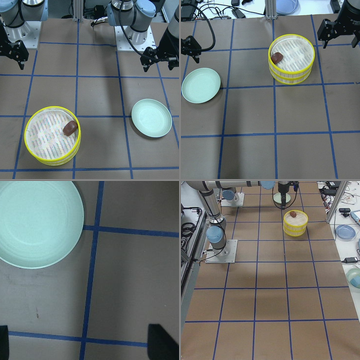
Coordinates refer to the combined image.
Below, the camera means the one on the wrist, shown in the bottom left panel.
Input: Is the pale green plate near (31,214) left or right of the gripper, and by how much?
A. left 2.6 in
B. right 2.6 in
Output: A
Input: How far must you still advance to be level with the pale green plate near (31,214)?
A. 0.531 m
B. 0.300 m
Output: B
